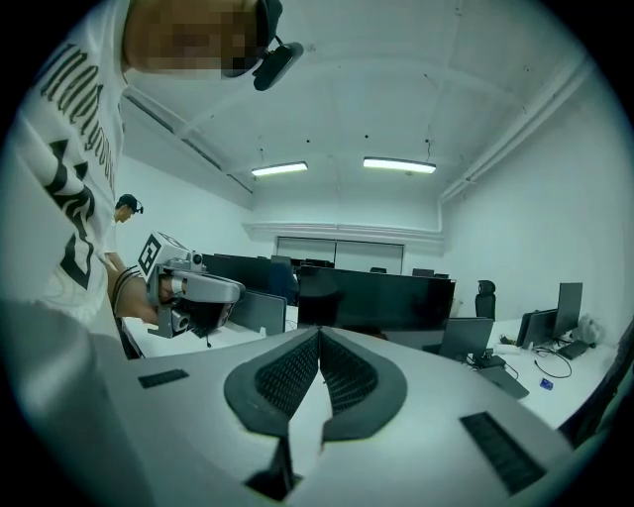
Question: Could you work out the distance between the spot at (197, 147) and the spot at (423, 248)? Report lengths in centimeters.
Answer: My estimate is 590.2 cm.

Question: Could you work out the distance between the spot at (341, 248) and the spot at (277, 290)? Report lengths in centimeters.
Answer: My estimate is 284.7 cm.

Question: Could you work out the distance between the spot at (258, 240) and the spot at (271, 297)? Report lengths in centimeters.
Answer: My estimate is 403.6 cm.

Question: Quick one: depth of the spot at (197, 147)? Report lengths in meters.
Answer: That's 2.367 m.

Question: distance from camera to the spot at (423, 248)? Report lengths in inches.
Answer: Looks like 130.6 in.

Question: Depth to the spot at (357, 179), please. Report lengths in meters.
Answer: Roughly 3.519 m.

